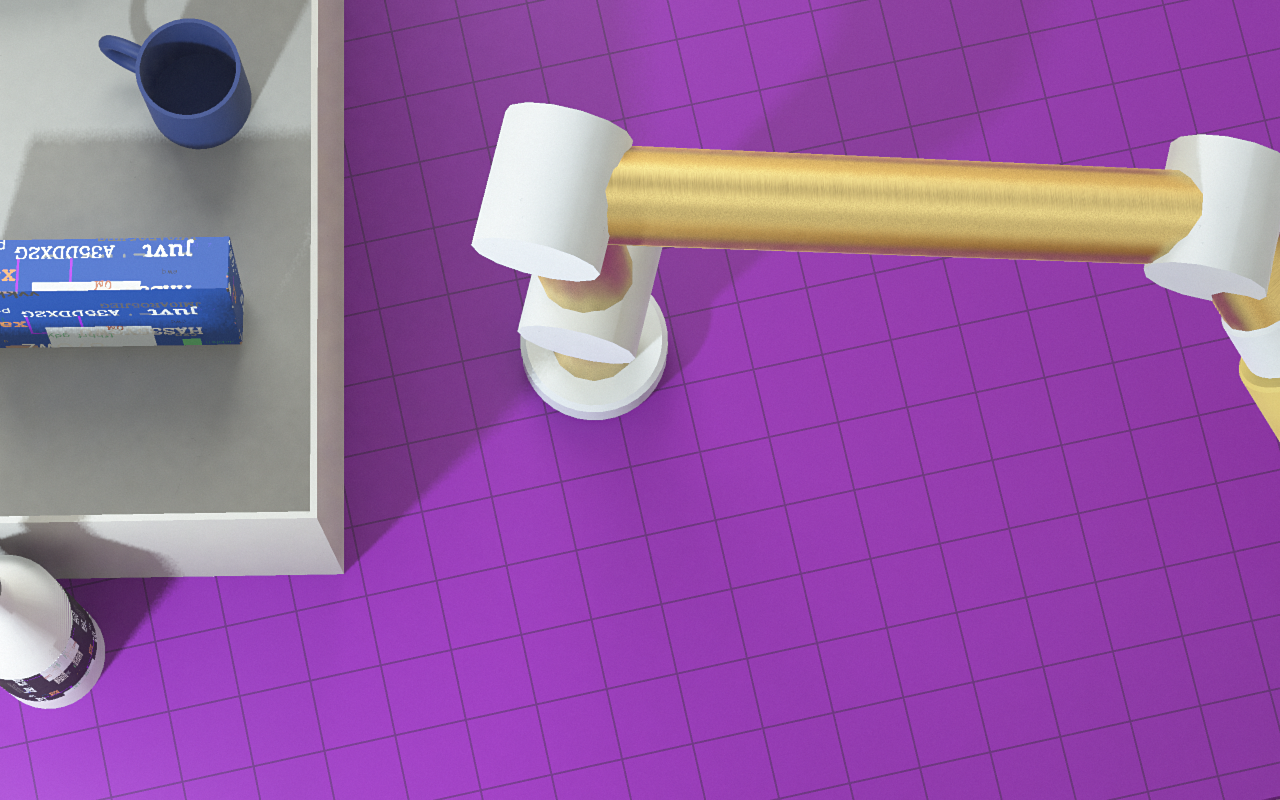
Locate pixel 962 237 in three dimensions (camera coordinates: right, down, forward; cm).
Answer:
(19.7, -9.9, 219.1)

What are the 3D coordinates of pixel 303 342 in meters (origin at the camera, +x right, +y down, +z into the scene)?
(-0.236, -0.040, 2.524)

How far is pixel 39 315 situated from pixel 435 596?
33.4cm

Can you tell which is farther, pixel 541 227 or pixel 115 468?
pixel 115 468

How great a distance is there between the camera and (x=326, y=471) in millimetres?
2359

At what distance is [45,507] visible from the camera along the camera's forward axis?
8.200ft

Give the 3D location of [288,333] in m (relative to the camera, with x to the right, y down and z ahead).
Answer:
(-0.247, -0.047, 2.526)

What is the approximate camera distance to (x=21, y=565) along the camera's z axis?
2289mm

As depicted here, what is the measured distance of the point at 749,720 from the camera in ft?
8.112

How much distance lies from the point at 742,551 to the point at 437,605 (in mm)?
215

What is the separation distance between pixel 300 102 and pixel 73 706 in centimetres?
45.7

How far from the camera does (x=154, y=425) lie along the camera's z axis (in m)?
2.512

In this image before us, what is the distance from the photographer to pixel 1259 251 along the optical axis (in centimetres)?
223.1

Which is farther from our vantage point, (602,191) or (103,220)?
(103,220)

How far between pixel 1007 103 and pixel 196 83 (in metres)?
0.579

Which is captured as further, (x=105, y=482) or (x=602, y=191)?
(x=105, y=482)

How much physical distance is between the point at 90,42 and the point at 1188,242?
2.705 ft

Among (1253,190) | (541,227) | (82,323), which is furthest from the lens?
(82,323)

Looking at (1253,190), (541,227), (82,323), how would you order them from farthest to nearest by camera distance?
(82,323) > (1253,190) > (541,227)

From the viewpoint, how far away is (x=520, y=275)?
2.538 m

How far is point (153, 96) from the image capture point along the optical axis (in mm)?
2558

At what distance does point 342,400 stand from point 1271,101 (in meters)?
0.695

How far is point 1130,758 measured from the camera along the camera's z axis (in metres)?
2.468
